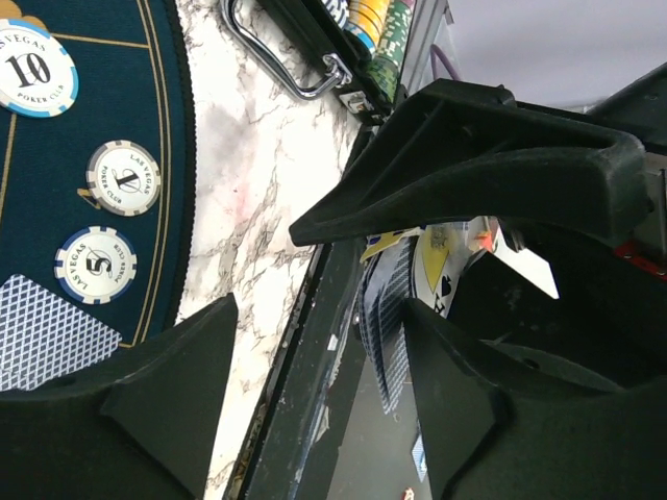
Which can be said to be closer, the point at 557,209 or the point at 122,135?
the point at 557,209

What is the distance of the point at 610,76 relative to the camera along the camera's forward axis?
60.7cm

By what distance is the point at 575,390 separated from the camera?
0.071 metres

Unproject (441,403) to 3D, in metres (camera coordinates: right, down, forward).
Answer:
(0.025, 0.035, 0.096)

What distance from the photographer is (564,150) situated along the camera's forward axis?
0.090 metres

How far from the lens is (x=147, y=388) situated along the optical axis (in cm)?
7.9

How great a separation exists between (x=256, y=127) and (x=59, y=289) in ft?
0.573

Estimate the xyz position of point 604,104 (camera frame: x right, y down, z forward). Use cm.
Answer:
(9.5, -5.3, 14.3)

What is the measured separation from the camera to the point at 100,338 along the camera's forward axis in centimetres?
21.4

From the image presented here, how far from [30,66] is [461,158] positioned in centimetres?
19.1

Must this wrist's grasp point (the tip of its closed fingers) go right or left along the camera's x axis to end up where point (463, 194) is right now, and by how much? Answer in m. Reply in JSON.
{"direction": "right", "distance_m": 0.043}

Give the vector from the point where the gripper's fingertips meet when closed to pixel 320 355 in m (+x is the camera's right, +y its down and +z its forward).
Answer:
(-0.009, 0.079, 0.249)

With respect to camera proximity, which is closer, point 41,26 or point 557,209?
point 557,209

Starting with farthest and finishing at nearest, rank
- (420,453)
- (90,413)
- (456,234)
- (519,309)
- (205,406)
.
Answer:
1. (420,453)
2. (456,234)
3. (519,309)
4. (205,406)
5. (90,413)

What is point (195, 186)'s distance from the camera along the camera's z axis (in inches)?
10.36

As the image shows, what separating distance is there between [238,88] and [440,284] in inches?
8.17

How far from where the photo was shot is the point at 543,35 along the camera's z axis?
1.926 feet

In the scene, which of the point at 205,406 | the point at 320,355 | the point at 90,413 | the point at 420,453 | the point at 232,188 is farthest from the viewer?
the point at 420,453

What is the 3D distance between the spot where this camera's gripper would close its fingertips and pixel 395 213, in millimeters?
44

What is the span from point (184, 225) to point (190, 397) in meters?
0.172

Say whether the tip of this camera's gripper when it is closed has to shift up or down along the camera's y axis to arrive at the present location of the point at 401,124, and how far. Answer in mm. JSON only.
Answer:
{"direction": "up", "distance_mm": 70}

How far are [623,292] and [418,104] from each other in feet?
0.313

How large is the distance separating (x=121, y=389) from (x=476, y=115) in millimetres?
122

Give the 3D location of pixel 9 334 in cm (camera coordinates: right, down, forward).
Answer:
(-14.6, 3.6, 18.1)

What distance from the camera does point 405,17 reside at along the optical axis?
400mm

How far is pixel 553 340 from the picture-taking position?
15.3cm

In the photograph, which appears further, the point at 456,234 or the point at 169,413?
the point at 456,234
